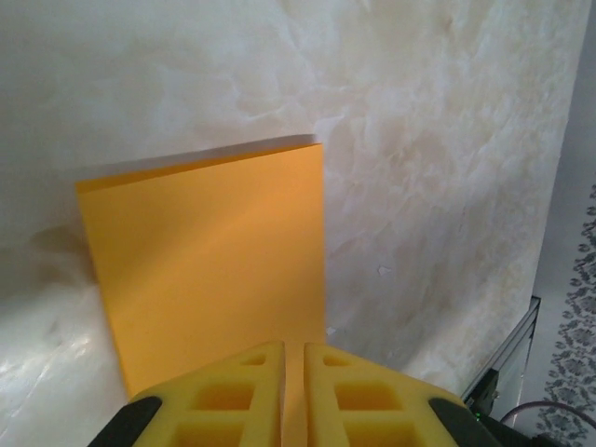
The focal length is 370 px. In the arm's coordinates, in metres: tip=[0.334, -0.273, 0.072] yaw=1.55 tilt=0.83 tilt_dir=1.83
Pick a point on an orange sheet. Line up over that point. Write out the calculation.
Orange sheet: pixel (208, 250)
Spot straight below the gripper: (187, 297)
Error right in the picture: about 0.009 m
Error up in the picture: about 0.016 m
Picture right, in the arm's axes = (cos(yaw), sin(yaw)) = (cos(1.55), sin(1.55)) = (0.021, 1.000)
Picture up, in the arm's axes = (-sin(yaw), cos(yaw)) = (-1.000, 0.021)
Move = error right * picture right + error up * picture up = 0.009 * (0.021, 1.000) + 0.016 * (-1.000, 0.021) = (-0.016, 0.009) m
Goal = tip + move = (0.334, -0.273) + (-0.016, 0.009) = (0.318, -0.264) m
Distance to move = sqrt((-0.016)^2 + 0.009^2) = 0.018 m
Lined up before moving (within 0.02 m)? 0.018 < 0.02, so yes
